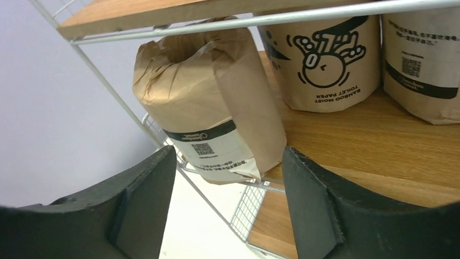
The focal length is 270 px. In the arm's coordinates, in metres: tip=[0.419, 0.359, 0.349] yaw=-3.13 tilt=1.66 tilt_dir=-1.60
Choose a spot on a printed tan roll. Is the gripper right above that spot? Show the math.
Printed tan roll: pixel (202, 92)
Where the gripper would land: (271, 218)
Gap right in the picture ~ -0.012 m
Gap up in the picture ~ 0.038 m
Picture right, in the arm's axes = (cos(yaw), sin(yaw)) = (cos(-3.13), sin(-3.13)) = (-1.000, -0.012)
Picture up, in the arm's axes = (-sin(yaw), cos(yaw)) = (0.012, -1.000)
Move = gap right * picture right + gap up * picture up = -0.012 * (-1.000, -0.012) + 0.038 * (0.012, -1.000) = (0.012, -0.038) m
New position = tip + move = (0.419, 0.359) + (0.012, -0.038) = (0.431, 0.321) m
Distance to move = sqrt(0.012**2 + (-0.038)**2) = 0.040 m
Lined up (within 0.02 m)? 0.040 >= 0.02, so no
